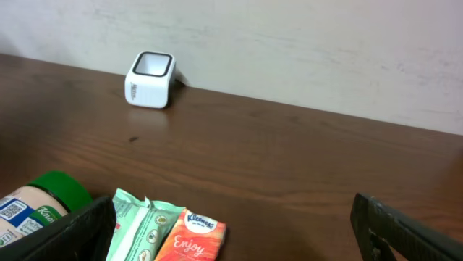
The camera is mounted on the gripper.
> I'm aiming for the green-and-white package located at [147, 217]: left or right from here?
Left, as far as I can tell.
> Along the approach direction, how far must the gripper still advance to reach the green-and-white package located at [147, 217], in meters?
Looks like 0.104 meters.
